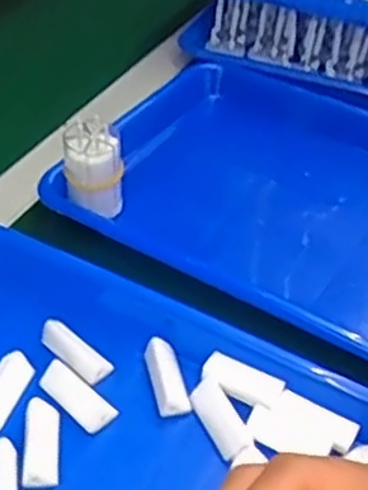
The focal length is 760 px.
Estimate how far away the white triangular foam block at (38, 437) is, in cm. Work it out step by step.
Opposite edges: (40, 397), (38, 488)
Real span ≈ 4.8 cm
Span in the image = √((40 - 38)² + (488 - 397)²) = 91 px
Depth = focal length · real span / span in the image = 760 · 4.8 / 91 = 40.1 cm
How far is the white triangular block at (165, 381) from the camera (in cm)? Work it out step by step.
Opposite edges: (154, 336), (176, 415)
Real span ≈ 4.7 cm
Span in the image = √((176 - 154)² + (415 - 336)²) = 82 px
Depth = focal length · real span / span in the image = 760 · 4.7 / 82 = 43.6 cm
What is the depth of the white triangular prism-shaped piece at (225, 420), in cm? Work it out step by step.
Opposite edges: (198, 384), (240, 451)
Real span ≈ 4.3 cm
Span in the image = √((240 - 198)² + (451 - 384)²) = 79 px
Depth = focal length · real span / span in the image = 760 · 4.3 / 79 = 41.4 cm
